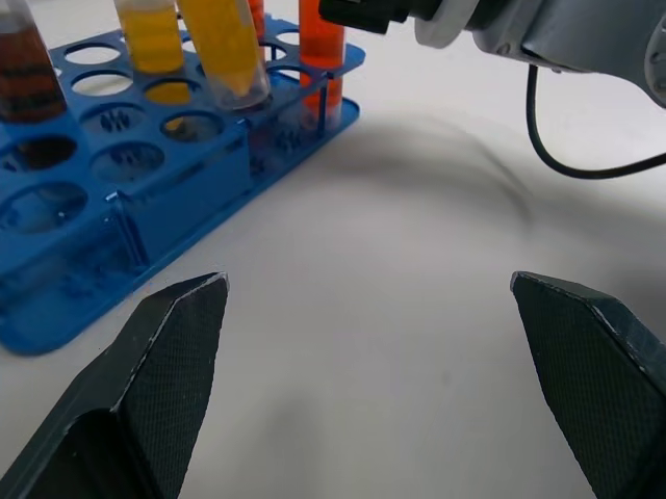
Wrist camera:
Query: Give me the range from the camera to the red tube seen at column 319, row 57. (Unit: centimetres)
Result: Depth: 23.8 cm.
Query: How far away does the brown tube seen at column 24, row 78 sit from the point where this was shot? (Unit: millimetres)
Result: It's about 176 mm away.
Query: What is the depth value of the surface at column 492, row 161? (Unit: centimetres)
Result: Roughly 26.8 cm.
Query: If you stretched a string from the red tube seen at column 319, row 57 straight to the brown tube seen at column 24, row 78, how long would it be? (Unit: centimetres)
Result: They're about 14.6 cm apart.
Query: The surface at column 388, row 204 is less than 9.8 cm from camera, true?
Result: no
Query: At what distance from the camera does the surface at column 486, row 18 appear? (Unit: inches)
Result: Close to 6.2 in.
